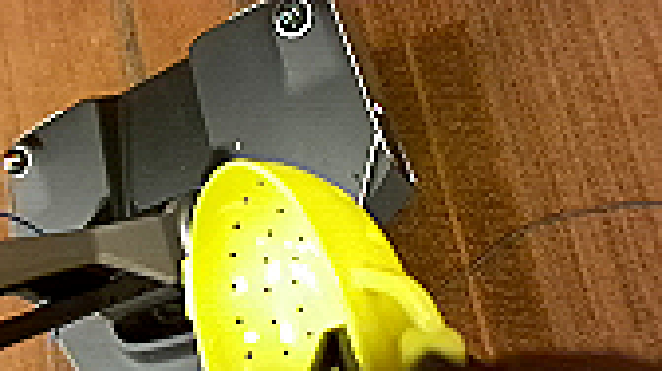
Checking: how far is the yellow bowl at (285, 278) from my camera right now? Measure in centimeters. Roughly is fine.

20 centimeters.

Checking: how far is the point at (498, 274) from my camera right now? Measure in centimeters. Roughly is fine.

67 centimeters.

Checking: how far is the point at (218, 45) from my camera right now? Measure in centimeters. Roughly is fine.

52 centimeters.

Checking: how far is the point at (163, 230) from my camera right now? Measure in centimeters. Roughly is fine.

37 centimeters.

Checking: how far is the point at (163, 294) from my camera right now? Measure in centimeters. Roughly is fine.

39 centimeters.

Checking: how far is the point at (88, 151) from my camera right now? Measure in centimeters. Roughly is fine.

57 centimeters.

